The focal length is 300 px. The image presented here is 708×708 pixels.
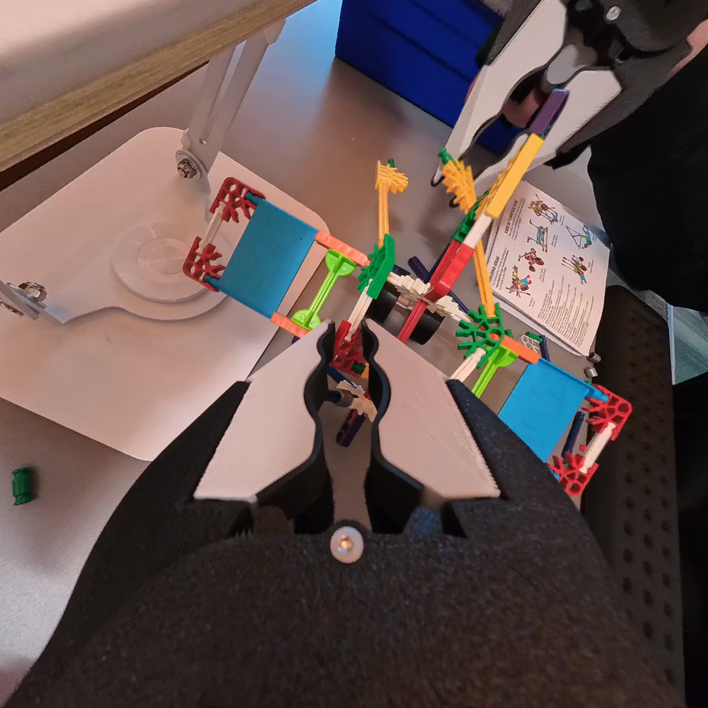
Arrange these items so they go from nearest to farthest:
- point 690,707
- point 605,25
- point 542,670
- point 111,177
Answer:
point 542,670 → point 605,25 → point 111,177 → point 690,707

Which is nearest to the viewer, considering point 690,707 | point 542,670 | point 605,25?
point 542,670

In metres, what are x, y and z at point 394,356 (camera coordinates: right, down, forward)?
(0.014, 0.001, 0.106)

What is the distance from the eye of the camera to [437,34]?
0.301 metres

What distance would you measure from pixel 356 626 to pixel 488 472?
0.041 metres

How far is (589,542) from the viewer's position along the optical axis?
5.5cm

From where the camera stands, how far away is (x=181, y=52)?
0.075 m

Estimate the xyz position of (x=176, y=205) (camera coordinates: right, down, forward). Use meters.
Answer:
(-0.131, -0.110, 0.220)

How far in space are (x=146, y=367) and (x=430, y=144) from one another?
0.382m

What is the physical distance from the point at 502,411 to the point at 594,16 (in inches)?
8.80

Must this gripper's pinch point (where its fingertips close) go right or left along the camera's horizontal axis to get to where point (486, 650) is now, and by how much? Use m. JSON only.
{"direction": "right", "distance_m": 0.018}

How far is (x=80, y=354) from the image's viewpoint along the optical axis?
0.576 feet

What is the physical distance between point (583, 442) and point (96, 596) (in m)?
0.367

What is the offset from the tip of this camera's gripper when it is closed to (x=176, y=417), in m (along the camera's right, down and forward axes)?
(-0.109, 0.054, 0.031)

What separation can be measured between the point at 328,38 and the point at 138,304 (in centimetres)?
39.5

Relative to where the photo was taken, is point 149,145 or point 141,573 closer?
point 141,573

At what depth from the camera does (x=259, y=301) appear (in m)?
0.171

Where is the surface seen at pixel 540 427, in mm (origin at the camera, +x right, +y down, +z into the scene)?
(109, 43, 174)

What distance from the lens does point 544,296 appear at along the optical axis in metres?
0.317

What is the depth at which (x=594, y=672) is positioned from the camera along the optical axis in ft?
0.126

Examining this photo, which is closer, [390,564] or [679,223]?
[390,564]

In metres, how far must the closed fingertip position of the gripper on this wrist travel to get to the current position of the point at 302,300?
0.100

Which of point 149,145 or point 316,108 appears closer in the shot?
point 149,145

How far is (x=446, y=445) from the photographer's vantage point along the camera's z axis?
73mm

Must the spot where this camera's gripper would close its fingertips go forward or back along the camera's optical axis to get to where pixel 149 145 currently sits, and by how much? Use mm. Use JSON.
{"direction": "forward", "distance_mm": 78}

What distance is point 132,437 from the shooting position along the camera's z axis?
0.564 feet

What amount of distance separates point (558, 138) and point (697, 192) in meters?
0.216
